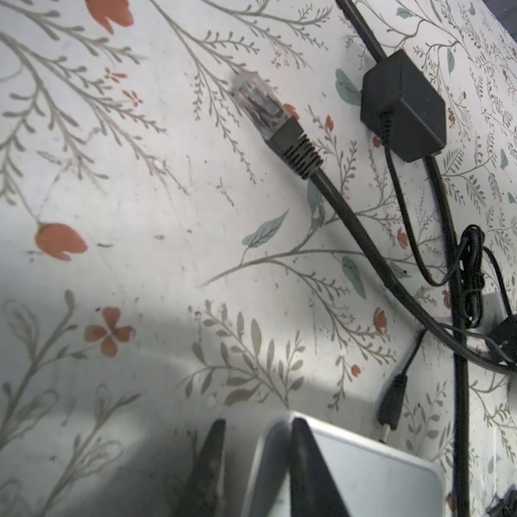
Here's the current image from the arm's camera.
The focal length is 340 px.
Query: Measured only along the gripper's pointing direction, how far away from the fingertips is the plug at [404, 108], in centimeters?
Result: Approximately 12.9 cm.
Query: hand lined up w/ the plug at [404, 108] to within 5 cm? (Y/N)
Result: N
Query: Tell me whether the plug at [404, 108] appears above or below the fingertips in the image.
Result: Above.
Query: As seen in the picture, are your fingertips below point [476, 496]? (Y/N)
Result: N.
